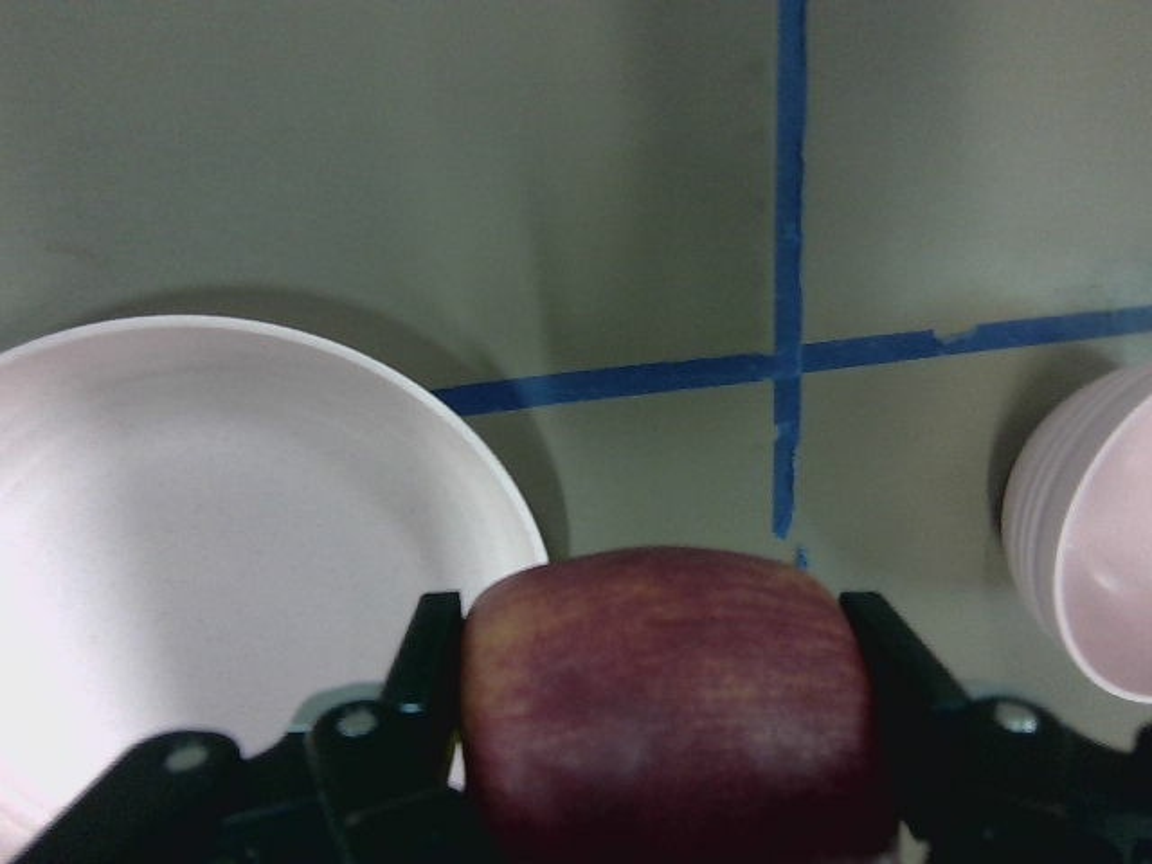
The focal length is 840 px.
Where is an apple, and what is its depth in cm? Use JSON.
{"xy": [666, 702], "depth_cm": 12.5}
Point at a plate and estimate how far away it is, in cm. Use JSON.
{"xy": [238, 499], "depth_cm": 24.6}
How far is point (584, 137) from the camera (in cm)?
24.6
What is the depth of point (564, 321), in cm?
25.8
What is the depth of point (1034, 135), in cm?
27.6
